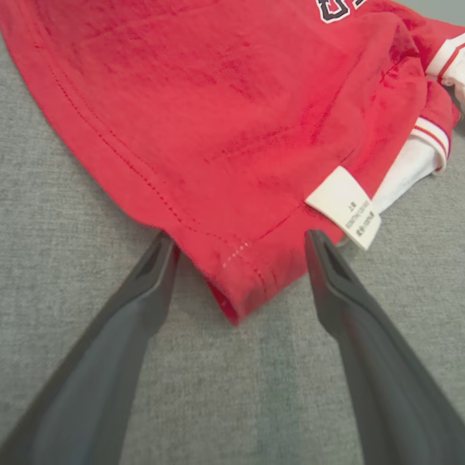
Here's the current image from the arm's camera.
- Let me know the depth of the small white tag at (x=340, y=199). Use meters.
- about 0.131 meters
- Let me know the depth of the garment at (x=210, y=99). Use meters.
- about 0.144 meters
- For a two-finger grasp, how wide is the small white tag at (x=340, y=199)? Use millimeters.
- about 30 millimeters
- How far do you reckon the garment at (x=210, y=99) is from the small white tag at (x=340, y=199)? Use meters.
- about 0.073 meters
